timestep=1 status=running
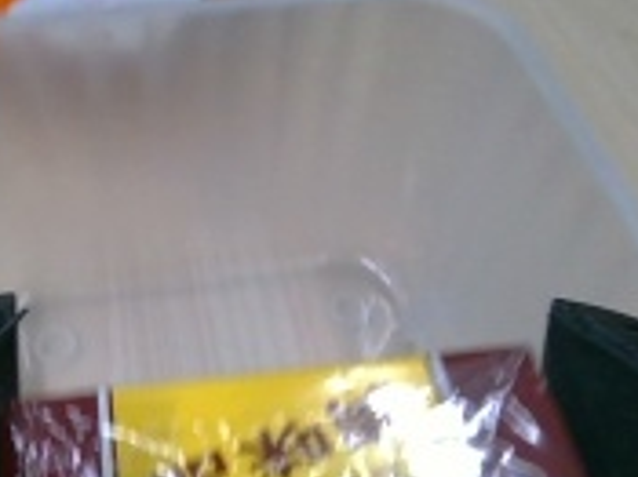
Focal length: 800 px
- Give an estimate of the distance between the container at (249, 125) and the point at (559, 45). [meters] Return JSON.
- {"answer_m": 0.182}
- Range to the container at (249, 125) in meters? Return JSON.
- {"answer_m": 0.209}
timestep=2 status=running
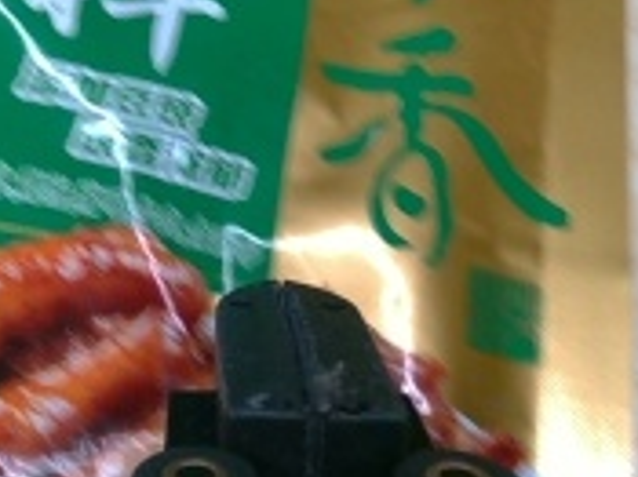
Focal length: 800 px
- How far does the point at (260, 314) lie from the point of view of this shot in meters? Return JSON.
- {"answer_m": 0.091}
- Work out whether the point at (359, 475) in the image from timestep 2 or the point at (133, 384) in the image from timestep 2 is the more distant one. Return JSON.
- {"answer": "point at (133, 384) in the image from timestep 2"}
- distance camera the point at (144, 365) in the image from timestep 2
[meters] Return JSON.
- {"answer_m": 0.103}
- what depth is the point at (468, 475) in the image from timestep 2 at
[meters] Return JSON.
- {"answer_m": 0.073}
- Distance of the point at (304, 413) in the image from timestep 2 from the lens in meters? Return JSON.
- {"answer_m": 0.074}
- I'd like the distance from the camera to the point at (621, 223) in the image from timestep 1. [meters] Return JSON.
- {"answer_m": 0.156}
